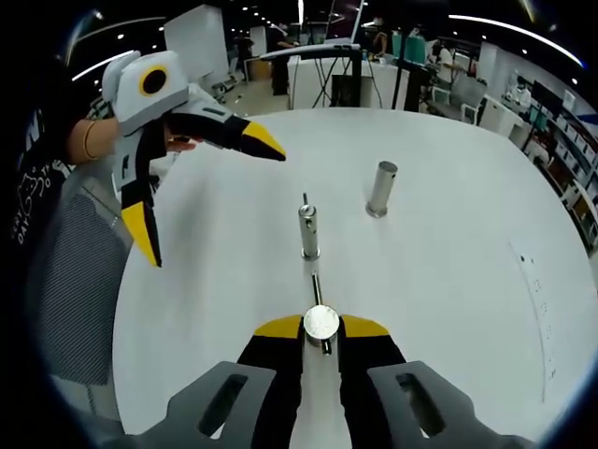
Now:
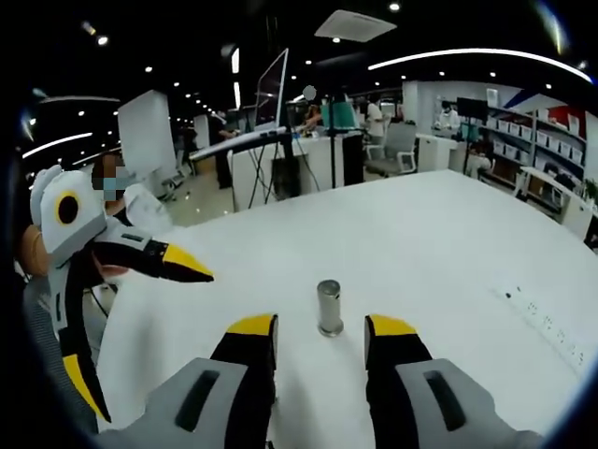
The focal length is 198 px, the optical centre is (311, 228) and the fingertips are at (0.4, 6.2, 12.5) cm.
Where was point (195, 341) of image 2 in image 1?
[246, 210]
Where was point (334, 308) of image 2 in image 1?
[388, 188]
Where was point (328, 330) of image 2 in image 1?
[373, 210]
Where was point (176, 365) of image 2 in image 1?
[223, 228]
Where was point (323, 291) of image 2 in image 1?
[383, 168]
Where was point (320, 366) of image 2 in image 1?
[361, 238]
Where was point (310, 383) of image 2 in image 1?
[349, 251]
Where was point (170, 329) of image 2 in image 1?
[223, 198]
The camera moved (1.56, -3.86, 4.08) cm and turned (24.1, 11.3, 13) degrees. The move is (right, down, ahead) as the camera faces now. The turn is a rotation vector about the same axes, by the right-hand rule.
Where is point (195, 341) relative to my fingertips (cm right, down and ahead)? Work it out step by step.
Match in image 1: (246, 210)
Lens distortion: too large to triangulate
Depth ≈ 16.8 cm
Right of the camera ≈ -13.1 cm
Down from the camera ≈ 12.8 cm
Offset = (right, down, depth) − fingertips = (-13.1, 12.8, 16.8) − (0.4, 6.2, 12.5) = (-13.5, 6.6, 4.3) cm
Between the fingers? no
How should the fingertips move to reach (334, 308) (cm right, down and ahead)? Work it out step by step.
Match in image 1: (388, 188)
Lens distortion: too large to triangulate
Depth ≈ 15.8 cm
Right of the camera ≈ 2.0 cm
Down from the camera ≈ 6.8 cm
Offset = (right, down, depth) − fingertips = (2.0, 6.8, 15.8) − (0.4, 6.2, 12.5) = (1.6, 0.6, 3.3) cm
Between the fingers? no
